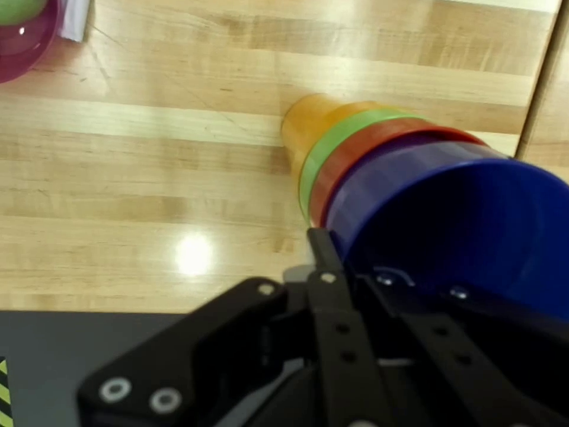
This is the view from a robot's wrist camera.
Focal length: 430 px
What's the length of the vector from point column 555, row 258 to point column 380, row 64? In cm, please. Roughly is fine. Write numbers in words.

Twenty-six centimetres.

Distance of point column 482, row 267 relative to point column 336, row 392? In cm, please. Roughly is fine. Write numbers in words.

Thirteen centimetres.

Calculate the distance from the dark blue cup at column 528, row 237 to point column 247, row 271. In cm, please. Roughly is fine. Write numbers in words.

Twenty-eight centimetres.

Checking: how far is point column 316, row 206 from point column 412, row 19? In cm, please. Roughly is fine. Write numbers in words.

Twenty-six centimetres.

For point column 336, row 392 and the dark blue cup at column 528, row 237, whose distance to the camera is larger?

The dark blue cup at column 528, row 237.

Distance of point column 380, row 64 from the lens? In cm, please. Roughly is fine. Write numbers in words.

Thirty-eight centimetres.

depth of point column 412, row 19
In cm, please. Roughly is fine. Write numbers in words.

Thirty-seven centimetres.

